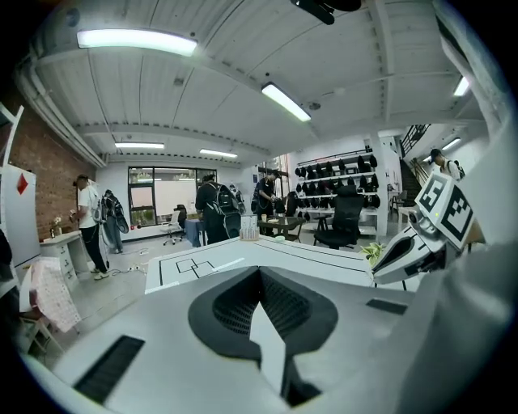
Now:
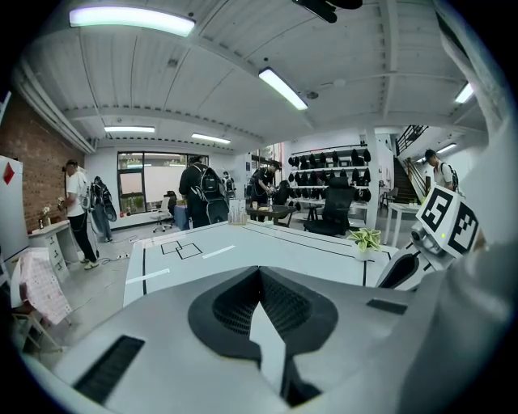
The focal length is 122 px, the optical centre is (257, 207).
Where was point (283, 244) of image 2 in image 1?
[296, 261]
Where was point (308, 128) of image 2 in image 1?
[313, 138]
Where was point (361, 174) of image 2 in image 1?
[368, 180]
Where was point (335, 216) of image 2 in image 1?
[345, 225]
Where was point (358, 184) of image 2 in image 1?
[366, 191]
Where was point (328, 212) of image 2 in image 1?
[338, 222]
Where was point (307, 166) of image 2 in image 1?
[314, 175]
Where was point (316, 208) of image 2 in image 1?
[325, 218]
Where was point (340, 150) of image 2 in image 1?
[346, 158]
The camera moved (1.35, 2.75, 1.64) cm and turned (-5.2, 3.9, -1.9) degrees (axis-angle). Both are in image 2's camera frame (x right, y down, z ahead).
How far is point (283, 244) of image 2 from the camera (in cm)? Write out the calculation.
In image 1: (296, 261)
Lens distortion: small
With the camera's turn undone = (296, 261) rotated by (5.2, -3.9, 1.9) degrees = (284, 248)
Parallax in y = 248 - 244 = 4 px, too small to triangulate
Estimated depth: about 40.5 cm
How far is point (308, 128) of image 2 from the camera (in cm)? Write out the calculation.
In image 1: (313, 138)
Lens distortion: too large to triangulate
Estimated depth: about 326.9 cm
